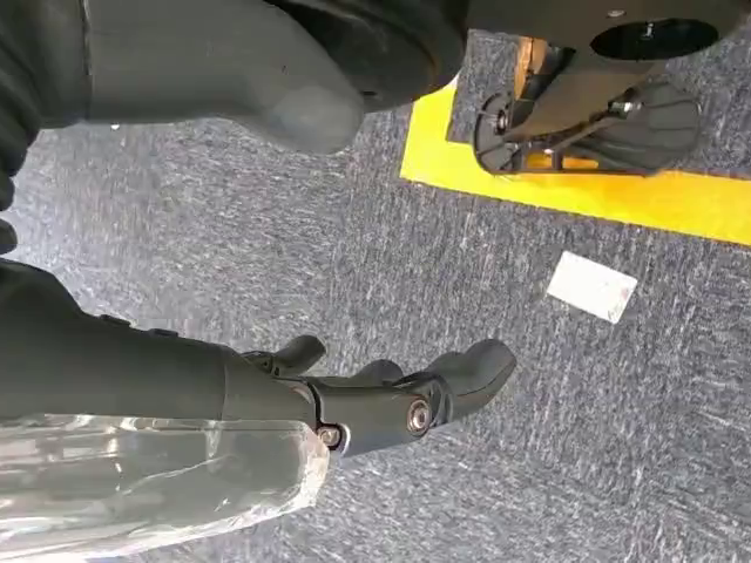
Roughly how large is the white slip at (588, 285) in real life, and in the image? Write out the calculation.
Real size ~ 8.4 cm
Edges: (553, 271), (627, 302)
Size in the image = sqrt((627 - 553)**2 + (302 - 271)**2) = 80 px
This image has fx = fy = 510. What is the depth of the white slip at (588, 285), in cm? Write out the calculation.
Depth = focal length * real size / size in the image = 510 * 8.4 / 80 = 53.5 cm
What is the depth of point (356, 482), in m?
0.79
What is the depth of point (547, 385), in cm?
60.5
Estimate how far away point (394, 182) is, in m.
0.70
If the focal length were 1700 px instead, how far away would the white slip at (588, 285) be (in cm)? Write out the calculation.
Depth = focal length * real size / size in the image = 1700 * 8.4 / 80 = 178.5 cm
